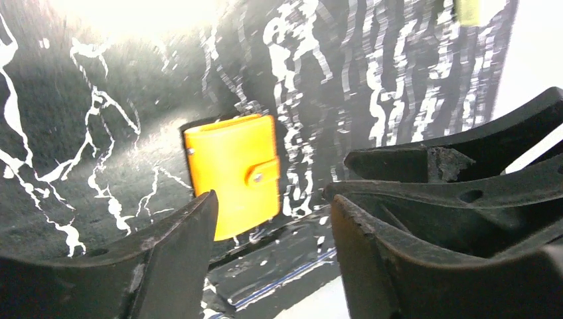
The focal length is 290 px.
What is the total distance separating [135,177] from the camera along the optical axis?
22.2 cm

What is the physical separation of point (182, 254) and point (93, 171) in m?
0.145

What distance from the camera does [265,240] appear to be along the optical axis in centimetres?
32.9

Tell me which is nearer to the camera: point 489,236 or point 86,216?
point 489,236

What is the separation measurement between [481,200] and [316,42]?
21.4 centimetres

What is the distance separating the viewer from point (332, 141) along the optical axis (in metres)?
0.337

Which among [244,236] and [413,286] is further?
[244,236]

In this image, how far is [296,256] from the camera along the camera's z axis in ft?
1.206

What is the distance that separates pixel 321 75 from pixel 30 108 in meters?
0.239

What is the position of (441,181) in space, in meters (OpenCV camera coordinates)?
(0.106, 0.012, 0.183)

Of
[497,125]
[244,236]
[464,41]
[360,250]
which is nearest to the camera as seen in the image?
[360,250]

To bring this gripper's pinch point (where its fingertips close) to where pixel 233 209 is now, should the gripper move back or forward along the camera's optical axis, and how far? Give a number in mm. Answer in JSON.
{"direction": "forward", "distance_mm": 109}

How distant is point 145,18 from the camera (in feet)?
0.633

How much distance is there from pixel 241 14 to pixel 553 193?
0.729 feet

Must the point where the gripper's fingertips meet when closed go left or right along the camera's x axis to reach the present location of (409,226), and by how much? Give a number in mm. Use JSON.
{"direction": "right", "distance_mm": 72}

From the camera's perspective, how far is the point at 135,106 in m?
0.206

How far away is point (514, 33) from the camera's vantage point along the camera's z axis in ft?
1.735

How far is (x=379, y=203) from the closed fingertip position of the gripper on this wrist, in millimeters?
57

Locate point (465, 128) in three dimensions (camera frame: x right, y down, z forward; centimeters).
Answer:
(35.7, -6.4, 53.6)

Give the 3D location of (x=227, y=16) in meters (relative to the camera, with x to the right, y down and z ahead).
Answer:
(-0.038, -0.114, 0.224)

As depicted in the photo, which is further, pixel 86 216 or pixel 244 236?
pixel 244 236

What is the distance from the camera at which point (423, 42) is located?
37.9 cm

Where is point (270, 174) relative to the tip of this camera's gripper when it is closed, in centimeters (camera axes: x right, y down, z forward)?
(-0.3, -0.6, 12.2)

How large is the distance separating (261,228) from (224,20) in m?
0.206

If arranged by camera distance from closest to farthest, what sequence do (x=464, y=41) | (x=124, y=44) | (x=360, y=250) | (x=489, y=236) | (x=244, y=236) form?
1. (x=360, y=250)
2. (x=489, y=236)
3. (x=124, y=44)
4. (x=244, y=236)
5. (x=464, y=41)

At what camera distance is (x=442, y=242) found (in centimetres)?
14.1

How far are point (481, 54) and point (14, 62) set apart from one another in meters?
0.605
